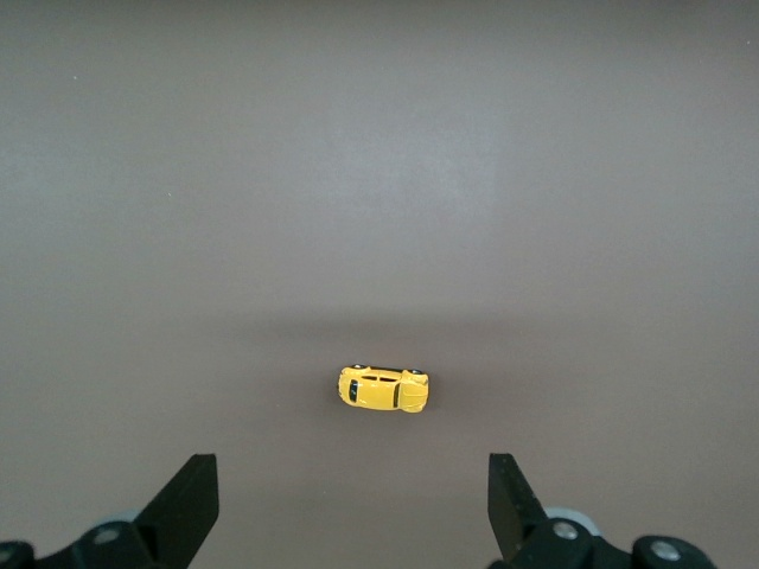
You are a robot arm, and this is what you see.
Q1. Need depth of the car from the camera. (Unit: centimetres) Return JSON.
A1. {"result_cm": 52.1}

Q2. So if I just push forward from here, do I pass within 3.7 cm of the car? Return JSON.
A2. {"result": false}

